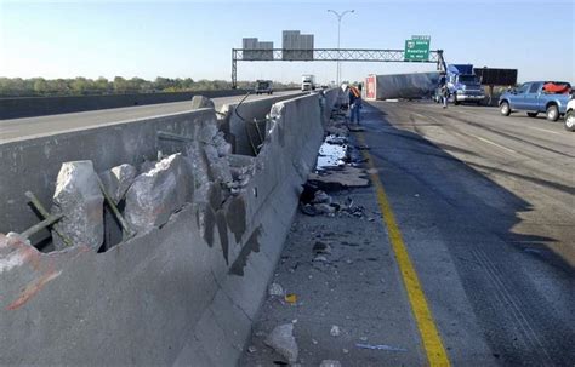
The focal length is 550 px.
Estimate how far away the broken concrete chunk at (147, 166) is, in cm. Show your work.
Edges: (139, 171), (156, 161)
Actual size ≈ 14.8 cm
Size in pixels = sqrt((156 - 139)^2 + (171 - 161)^2) = 20 px
Depth = focal length * actual size / size in pixels = 550 * 14.8 / 20 = 407.0 cm
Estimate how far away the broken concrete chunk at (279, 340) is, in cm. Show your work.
Edges: (290, 323), (290, 363)
Actual size ≈ 29.1 cm
Size in pixels = 363 - 323 = 40 px
Depth = focal length * actual size / size in pixels = 550 * 29.1 / 40 = 400.1 cm
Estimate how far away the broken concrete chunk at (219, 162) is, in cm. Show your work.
Edges: (210, 144), (221, 183)
Actual size ≈ 39.0 cm
Size in pixels = sqrt((221 - 210)^2 + (183 - 144)^2) = 41 px
Depth = focal length * actual size / size in pixels = 550 * 39.0 / 41 = 523.2 cm
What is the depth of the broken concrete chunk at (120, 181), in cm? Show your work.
Edges: (105, 189), (136, 171)
Actual size ≈ 22.3 cm
Size in pixels = sqrt((136 - 105)^2 + (189 - 171)^2) = 36 px
Depth = focal length * actual size / size in pixels = 550 * 22.3 / 36 = 340.7 cm
